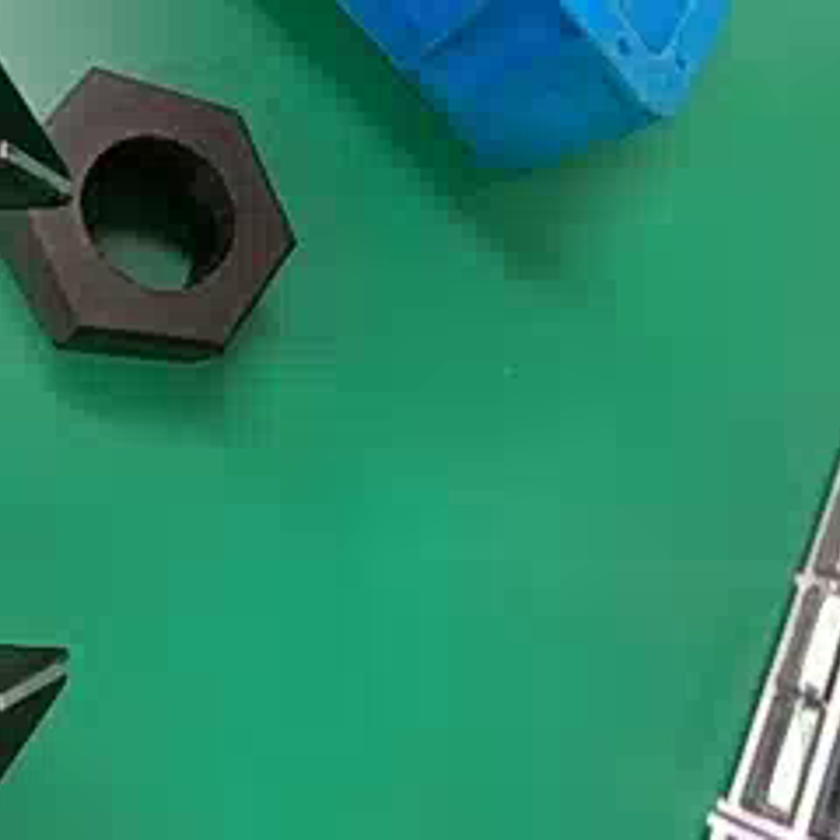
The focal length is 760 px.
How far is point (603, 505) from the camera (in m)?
0.42
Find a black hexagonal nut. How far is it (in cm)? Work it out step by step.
Location: (131, 131)
Opposite edges: (64, 345), (223, 106)
Size in the image = √((223 − 64)² + (345 − 106)²) = 287 px
Physical size ≈ 9.6 cm
Depth = focal length × physical size ÷ size in the image = 760 × 9.6 ÷ 287 = 25.4 cm
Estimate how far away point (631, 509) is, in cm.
43.7
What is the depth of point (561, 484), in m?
0.41
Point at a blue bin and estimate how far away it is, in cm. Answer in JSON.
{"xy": [547, 75], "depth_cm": 31.0}
